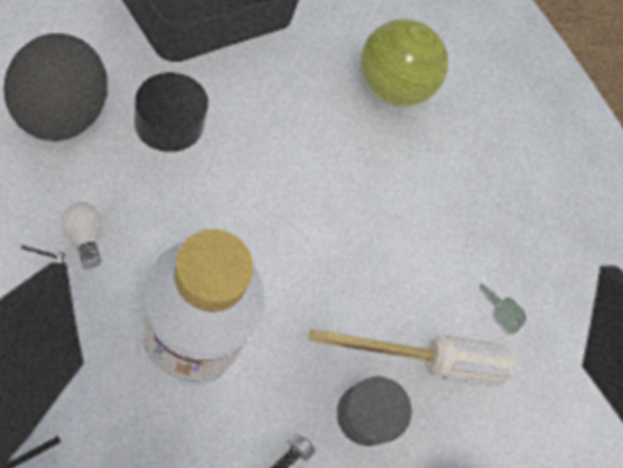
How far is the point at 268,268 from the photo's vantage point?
346 mm

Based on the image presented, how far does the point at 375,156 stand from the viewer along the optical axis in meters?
0.41

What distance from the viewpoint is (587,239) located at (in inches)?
17.03

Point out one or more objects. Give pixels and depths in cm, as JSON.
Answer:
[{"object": "screwdriver", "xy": [437, 356], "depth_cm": 32.7}, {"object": "cylinder", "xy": [373, 412], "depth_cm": 30.2}, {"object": "bulb", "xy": [84, 232], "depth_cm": 30.1}, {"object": "bottle", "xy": [200, 307], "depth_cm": 21.7}, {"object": "bolt", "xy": [286, 463], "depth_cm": 28.8}]

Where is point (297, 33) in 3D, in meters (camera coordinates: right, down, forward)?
(-0.011, -0.160, 0.439)

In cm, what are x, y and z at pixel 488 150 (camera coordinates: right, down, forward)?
(14.2, -6.7, 44.2)

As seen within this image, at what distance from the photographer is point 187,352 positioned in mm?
236

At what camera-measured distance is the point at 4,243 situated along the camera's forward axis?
30.4 centimetres

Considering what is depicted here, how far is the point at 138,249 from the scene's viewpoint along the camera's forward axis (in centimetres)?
32.7

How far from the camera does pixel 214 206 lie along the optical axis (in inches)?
13.91

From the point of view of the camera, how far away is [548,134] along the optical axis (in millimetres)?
473
